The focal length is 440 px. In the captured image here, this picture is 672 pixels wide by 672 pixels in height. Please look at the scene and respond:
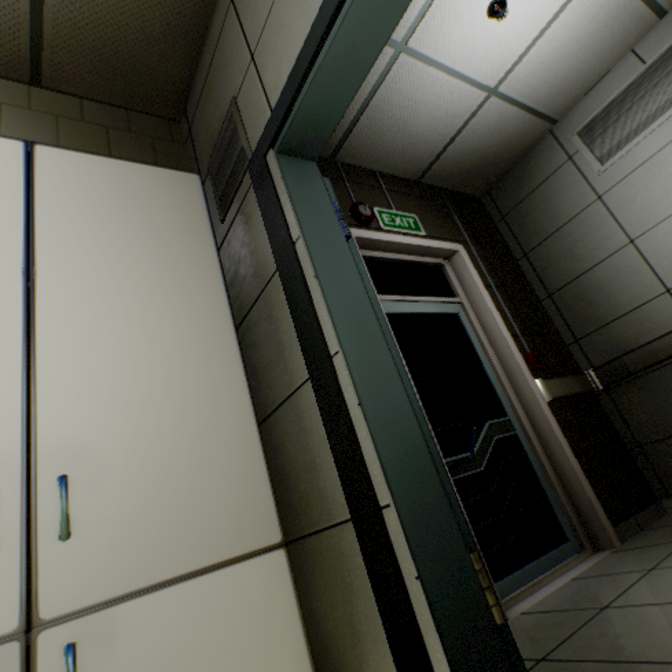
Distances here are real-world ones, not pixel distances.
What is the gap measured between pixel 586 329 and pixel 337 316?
3.24m

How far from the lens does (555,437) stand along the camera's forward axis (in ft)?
10.6

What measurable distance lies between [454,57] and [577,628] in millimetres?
3410

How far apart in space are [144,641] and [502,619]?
3.00ft

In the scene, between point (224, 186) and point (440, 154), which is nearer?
point (224, 186)

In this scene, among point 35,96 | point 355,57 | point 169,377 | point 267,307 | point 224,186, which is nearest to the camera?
point 169,377

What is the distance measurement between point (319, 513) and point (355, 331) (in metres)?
0.65

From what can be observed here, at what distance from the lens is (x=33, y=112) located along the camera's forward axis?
237 centimetres

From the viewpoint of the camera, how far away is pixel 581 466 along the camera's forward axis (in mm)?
3213

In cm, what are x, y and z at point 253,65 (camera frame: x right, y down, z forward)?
(-37, -123, 195)

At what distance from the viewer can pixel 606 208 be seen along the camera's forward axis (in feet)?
12.1

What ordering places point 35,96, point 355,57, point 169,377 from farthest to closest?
1. point 35,96
2. point 355,57
3. point 169,377

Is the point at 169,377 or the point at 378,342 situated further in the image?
the point at 378,342

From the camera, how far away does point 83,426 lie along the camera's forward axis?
1.18m

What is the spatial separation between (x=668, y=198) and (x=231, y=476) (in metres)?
3.81

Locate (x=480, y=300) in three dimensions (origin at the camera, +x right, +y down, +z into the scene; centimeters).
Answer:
(123, -31, 370)

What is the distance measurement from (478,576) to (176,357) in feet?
3.64

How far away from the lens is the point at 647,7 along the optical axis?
316 cm

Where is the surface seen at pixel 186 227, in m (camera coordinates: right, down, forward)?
(-0.58, -0.42, 1.69)

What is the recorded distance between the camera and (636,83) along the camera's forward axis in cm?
344

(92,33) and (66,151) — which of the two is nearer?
(66,151)

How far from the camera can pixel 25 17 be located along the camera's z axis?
214 cm

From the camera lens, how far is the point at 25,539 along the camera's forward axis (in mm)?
1019
